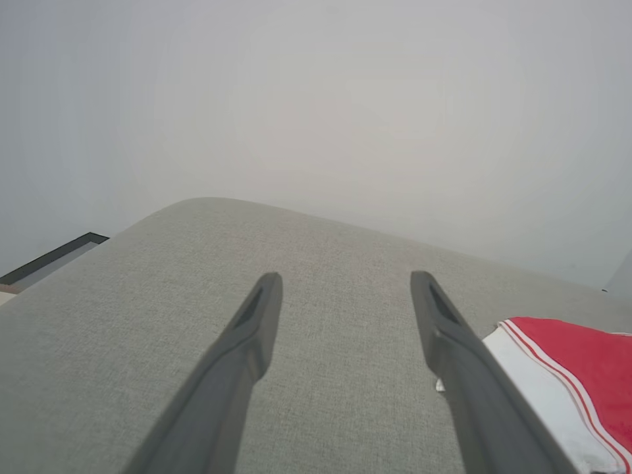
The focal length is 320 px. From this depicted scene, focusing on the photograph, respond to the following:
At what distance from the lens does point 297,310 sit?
1.052 ft

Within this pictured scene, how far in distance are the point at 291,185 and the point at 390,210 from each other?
0.807ft

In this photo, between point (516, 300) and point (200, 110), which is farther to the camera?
point (200, 110)

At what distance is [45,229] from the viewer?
3.008 ft

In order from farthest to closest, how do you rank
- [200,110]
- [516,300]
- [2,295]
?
[200,110] > [2,295] > [516,300]

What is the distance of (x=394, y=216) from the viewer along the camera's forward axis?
764mm

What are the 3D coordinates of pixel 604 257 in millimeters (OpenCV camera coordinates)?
(681, 51, 693)

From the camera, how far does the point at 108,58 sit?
74.5 centimetres

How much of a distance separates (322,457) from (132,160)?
2.873ft

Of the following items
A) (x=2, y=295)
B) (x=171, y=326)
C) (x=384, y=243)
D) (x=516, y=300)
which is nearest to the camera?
(x=171, y=326)

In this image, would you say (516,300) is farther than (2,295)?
No

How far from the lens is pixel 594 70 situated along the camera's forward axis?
0.523 meters

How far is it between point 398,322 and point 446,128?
48.1cm

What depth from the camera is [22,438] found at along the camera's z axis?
20.5 cm

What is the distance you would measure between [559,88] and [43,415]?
0.817 meters

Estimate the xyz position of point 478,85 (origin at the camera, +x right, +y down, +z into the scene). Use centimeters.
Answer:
(31.2, -29.1, 58.5)

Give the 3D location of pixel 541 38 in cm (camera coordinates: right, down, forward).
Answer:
(40.1, -35.6, 52.1)

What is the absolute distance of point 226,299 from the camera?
0.325 m

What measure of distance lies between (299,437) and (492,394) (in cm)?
19.8

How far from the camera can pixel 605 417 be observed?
9.19 inches

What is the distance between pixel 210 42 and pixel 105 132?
14.98 inches

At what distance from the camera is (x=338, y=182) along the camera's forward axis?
756 millimetres
